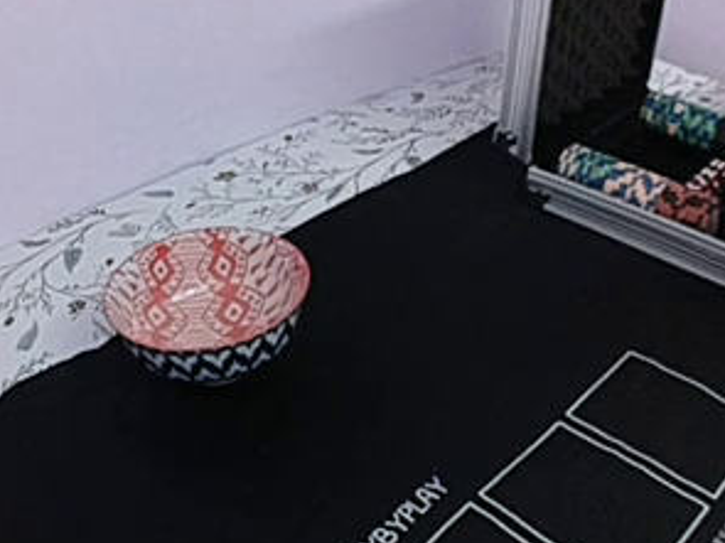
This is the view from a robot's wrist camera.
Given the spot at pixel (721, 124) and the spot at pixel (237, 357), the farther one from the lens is the spot at pixel (721, 124).
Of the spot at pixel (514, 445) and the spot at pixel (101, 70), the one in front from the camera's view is the spot at pixel (514, 445).
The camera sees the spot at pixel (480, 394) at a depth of 46.0 cm.
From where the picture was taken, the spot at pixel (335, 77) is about 75.9 cm away.
